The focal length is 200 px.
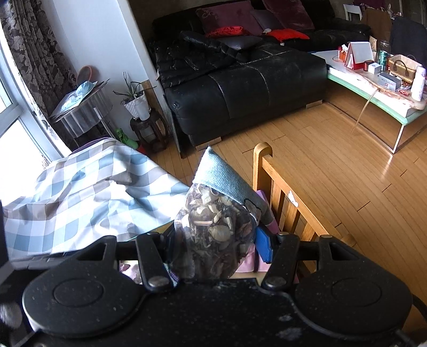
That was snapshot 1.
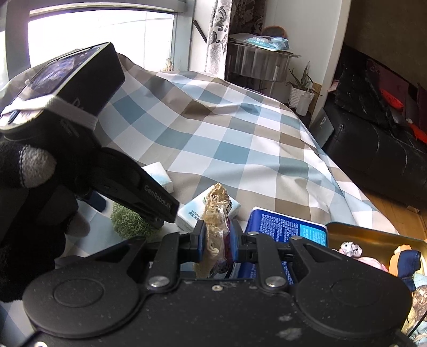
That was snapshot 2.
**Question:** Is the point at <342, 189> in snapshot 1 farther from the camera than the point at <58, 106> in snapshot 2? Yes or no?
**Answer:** yes

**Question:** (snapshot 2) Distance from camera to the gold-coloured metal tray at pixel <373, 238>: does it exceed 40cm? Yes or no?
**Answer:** no

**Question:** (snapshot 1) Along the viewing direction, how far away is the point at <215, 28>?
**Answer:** 156.2cm

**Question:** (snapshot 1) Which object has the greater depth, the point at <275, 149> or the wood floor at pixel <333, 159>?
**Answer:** the point at <275, 149>

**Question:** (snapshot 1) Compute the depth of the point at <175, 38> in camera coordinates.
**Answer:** 100.2cm

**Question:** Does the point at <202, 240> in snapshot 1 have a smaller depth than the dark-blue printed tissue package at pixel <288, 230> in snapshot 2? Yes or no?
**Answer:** yes

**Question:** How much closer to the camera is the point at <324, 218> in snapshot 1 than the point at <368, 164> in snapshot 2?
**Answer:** 56.8cm

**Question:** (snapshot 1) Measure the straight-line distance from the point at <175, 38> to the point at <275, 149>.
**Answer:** 91.1cm

